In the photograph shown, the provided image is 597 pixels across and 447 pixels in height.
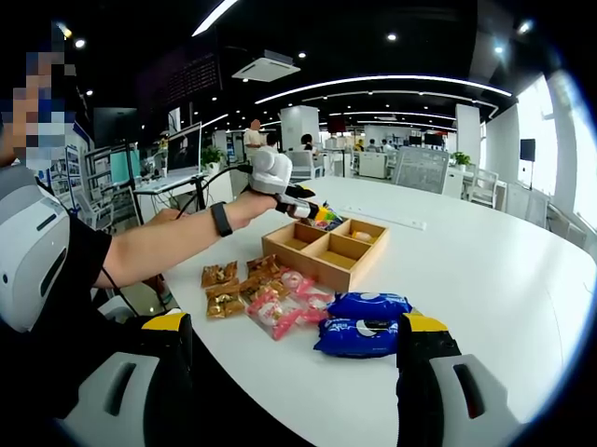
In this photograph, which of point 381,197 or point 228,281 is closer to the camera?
point 228,281

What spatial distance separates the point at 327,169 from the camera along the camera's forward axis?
3.641 m

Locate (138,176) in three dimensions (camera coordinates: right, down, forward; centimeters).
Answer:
(-134.1, -43.8, 125.6)

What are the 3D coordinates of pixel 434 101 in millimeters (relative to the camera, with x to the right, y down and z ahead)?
(4006, -3626, 3656)

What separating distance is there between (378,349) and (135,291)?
1908mm

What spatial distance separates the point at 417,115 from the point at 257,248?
6.809 meters

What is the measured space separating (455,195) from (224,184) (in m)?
3.238

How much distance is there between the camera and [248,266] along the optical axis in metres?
0.370

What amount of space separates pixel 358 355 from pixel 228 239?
1.383 feet

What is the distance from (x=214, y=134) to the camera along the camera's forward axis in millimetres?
5197

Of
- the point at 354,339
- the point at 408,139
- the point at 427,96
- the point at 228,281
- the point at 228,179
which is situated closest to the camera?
the point at 354,339

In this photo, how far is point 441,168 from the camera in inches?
39.73

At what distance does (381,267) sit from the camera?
13.89 inches

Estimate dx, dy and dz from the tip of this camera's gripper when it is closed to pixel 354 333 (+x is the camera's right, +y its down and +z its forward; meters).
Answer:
(0.055, 0.062, 0.058)

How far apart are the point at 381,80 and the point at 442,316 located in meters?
5.334

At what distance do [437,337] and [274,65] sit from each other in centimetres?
360.6

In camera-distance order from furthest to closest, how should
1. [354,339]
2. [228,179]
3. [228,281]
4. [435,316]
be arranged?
[228,179], [228,281], [435,316], [354,339]

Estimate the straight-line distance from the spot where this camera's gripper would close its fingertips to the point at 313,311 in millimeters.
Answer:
133

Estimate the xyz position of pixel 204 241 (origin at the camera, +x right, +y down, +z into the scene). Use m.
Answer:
(-0.161, 0.026, 0.327)

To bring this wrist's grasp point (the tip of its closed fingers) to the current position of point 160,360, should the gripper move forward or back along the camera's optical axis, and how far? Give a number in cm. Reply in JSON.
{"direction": "back", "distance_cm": 7.5}

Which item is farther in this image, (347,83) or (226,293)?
(347,83)

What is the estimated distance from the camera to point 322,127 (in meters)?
5.266

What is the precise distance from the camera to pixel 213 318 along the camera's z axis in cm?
25.6

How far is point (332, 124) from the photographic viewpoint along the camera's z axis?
3.840 meters

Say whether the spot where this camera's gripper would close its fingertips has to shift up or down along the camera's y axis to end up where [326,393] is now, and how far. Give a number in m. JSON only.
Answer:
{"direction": "down", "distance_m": 0.122}

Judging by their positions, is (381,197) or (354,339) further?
(381,197)

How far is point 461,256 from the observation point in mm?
344
